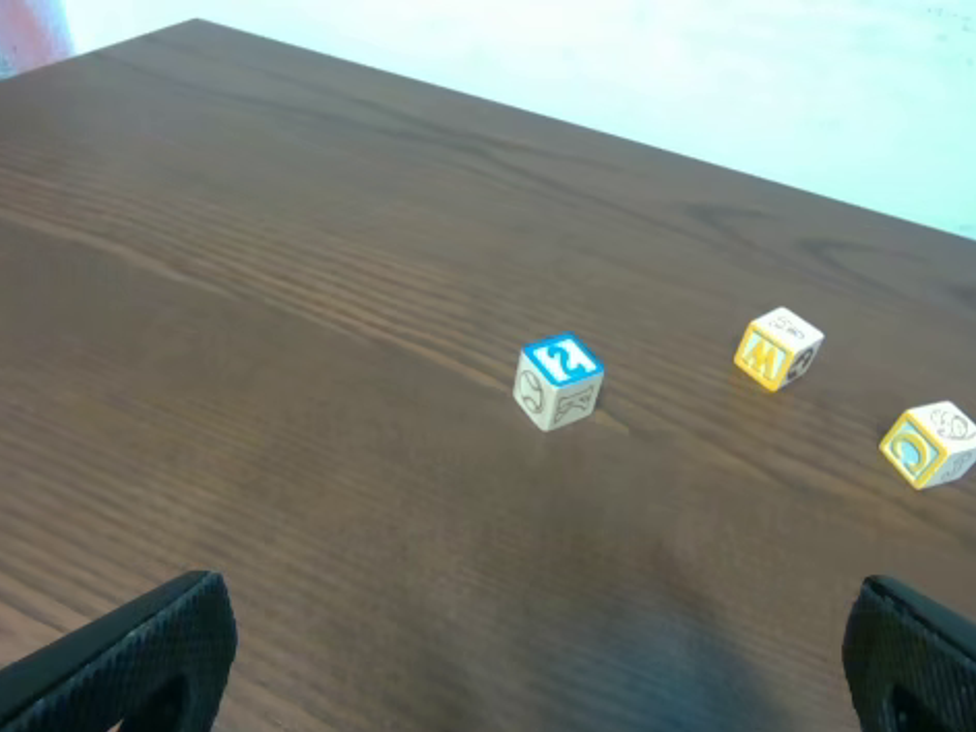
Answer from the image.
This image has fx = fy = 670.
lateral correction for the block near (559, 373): right
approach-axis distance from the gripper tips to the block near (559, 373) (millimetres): 201
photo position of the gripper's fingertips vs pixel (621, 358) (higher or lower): lower
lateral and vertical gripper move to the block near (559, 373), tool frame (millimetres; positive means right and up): 11, -61
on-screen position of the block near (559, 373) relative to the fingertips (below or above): above
